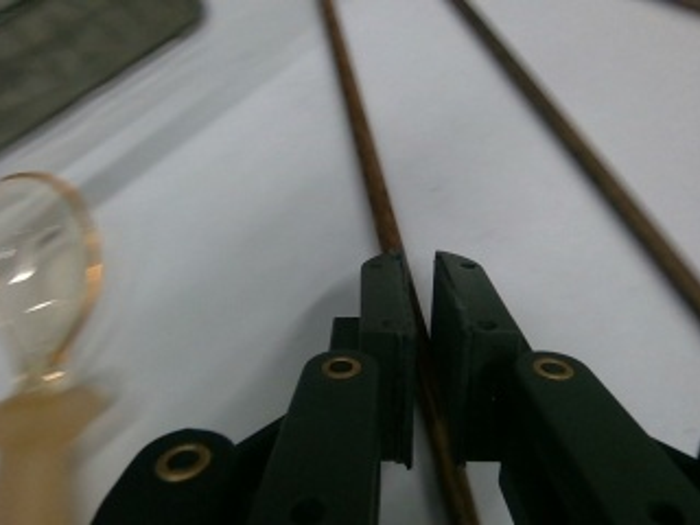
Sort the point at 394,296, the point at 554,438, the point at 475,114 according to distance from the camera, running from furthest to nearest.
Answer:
the point at 475,114 > the point at 394,296 > the point at 554,438

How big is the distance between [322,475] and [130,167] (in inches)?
4.63

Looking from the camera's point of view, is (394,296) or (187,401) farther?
(187,401)

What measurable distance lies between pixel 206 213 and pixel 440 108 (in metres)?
0.074

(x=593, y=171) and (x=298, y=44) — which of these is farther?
(x=298, y=44)

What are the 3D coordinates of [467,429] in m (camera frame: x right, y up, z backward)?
(0.019, -0.027, -0.076)

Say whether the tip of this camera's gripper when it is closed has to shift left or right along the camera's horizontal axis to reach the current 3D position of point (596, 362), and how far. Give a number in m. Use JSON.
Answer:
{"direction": "right", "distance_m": 0.043}

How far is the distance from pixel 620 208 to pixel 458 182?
44mm

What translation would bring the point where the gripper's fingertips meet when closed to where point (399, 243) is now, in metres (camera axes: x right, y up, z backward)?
(-0.003, 0.012, -0.011)

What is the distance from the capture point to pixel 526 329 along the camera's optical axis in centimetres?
11.4

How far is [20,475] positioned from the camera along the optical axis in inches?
3.94

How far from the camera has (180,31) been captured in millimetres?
152

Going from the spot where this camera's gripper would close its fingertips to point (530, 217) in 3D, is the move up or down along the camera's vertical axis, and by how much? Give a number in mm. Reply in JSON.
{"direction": "up", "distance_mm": 19}

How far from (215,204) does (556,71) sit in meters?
0.109

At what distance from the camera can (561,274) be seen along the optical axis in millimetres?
118

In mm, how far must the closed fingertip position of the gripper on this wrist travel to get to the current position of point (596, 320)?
45

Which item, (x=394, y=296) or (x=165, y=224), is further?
(x=165, y=224)

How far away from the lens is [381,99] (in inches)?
5.58

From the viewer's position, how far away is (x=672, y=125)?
132 mm

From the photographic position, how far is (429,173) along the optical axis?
13.2 centimetres

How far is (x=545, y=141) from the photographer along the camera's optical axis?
0.436 feet

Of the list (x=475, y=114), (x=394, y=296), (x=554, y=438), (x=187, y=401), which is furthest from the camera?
(x=475, y=114)

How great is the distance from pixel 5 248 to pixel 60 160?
29 mm

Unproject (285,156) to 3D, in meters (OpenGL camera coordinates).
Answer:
(-0.018, 0.030, -0.137)

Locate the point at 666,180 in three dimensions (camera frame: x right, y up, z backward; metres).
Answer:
(0.088, 0.023, -0.126)

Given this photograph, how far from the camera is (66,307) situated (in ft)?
0.405

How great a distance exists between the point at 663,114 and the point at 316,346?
12.1 centimetres
